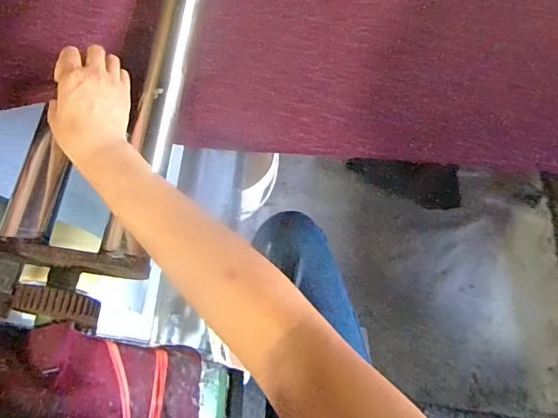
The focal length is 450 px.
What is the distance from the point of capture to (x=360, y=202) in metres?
1.68

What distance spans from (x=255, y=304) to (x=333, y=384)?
8.0 centimetres

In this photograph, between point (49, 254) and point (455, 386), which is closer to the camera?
point (49, 254)

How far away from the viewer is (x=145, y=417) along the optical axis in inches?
19.81

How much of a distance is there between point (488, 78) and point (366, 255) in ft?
2.50

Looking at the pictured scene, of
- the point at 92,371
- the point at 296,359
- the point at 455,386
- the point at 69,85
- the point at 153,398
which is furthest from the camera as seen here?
the point at 455,386

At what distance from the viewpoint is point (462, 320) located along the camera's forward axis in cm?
162.0

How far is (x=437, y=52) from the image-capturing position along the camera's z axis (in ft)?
5.46

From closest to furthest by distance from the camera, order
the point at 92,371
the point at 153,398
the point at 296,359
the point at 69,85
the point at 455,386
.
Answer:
the point at 296,359
the point at 69,85
the point at 92,371
the point at 153,398
the point at 455,386

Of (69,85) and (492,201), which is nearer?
(69,85)

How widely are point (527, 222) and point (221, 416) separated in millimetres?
1420

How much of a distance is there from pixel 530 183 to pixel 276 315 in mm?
1590

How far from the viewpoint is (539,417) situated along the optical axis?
5.064ft

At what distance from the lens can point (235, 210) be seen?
110.3cm

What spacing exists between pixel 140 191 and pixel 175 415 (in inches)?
11.01

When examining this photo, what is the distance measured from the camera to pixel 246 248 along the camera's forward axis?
391mm

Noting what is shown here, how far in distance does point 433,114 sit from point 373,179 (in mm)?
313

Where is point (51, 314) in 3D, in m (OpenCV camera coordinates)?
(-0.209, 0.097, 0.404)

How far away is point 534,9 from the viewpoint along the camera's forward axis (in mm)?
1588

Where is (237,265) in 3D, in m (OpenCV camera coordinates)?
(-0.036, 0.045, 0.380)

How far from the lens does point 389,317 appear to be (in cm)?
162.4

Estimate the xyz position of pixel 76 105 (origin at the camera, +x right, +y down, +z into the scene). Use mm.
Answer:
(-191, -97, 396)

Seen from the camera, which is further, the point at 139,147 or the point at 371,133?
the point at 371,133
